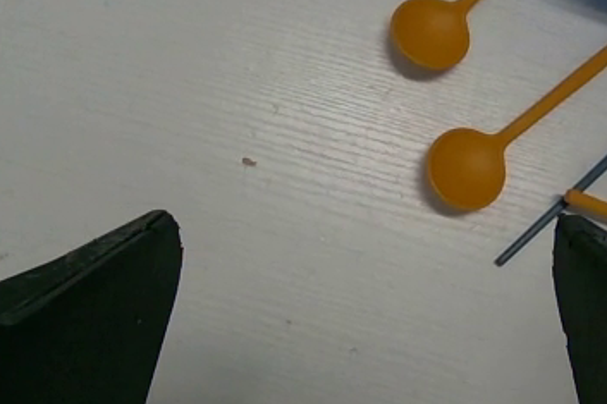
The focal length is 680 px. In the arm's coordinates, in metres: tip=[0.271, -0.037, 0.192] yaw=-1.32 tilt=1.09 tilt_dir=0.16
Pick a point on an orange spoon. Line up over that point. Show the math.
Orange spoon: at (429, 30)
Going straight down, the gripper lands at: (317, 260)
Error right in the picture ≈ 0.050 m
Error up in the picture ≈ 0.112 m
Picture right, in the arm's axes = (cos(yaw), sin(yaw)) = (cos(-1.32), sin(-1.32)) = (0.248, -0.969)
Picture up, in the arm's axes = (-sin(yaw), cos(yaw)) = (0.969, 0.248)
Move = error right × picture right + error up × picture up = 0.050 × (0.248, -0.969) + 0.112 × (0.969, 0.248) = (0.121, -0.021) m
New position = tip + move = (0.271, -0.037) + (0.121, -0.021) = (0.392, -0.058) m
Distance to move = √(0.121² + (-0.021)²) = 0.123 m
Already lined up (within 0.02 m)? 0.123 ≥ 0.02, so no
